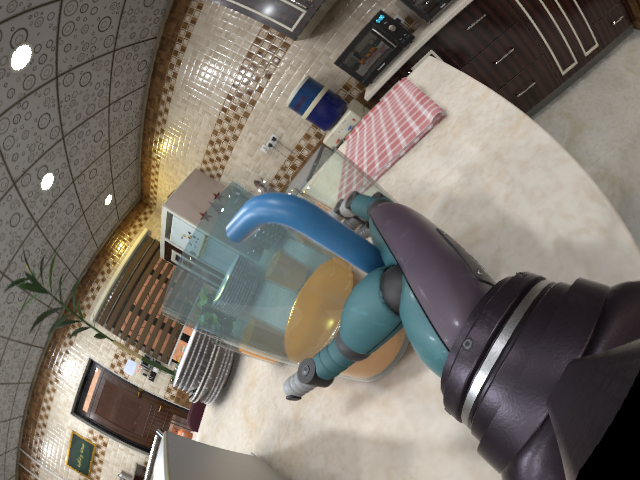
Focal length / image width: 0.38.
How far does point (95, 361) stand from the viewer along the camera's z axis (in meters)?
2.054

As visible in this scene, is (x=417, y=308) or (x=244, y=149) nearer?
(x=417, y=308)

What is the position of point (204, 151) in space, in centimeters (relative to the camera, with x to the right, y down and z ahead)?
(-136.9, -104.9, 252.7)

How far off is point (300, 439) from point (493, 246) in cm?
27.9

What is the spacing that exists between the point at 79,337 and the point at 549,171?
4.208 m

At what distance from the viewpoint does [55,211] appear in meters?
1.394

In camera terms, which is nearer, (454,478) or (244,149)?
(454,478)

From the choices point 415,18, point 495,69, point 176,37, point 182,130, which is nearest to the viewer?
point 495,69

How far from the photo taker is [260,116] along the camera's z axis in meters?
2.106

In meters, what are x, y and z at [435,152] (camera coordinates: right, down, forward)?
(0.157, -0.119, 0.290)

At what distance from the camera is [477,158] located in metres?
0.212

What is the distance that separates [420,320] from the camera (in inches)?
2.97

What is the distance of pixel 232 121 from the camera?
2.184 meters

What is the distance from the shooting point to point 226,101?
201.4cm

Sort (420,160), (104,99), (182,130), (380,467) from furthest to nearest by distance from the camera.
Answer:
(182,130)
(104,99)
(420,160)
(380,467)

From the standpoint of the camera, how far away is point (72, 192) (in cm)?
158.5

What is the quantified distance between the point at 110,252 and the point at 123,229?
0.459 meters

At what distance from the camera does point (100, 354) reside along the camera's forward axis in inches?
82.19

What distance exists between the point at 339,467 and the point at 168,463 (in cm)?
15.2

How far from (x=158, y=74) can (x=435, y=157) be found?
294.3 centimetres

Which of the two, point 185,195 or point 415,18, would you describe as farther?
point 185,195

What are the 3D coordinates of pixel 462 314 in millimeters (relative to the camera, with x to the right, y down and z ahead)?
(45, 24, 65)

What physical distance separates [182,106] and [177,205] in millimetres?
1121
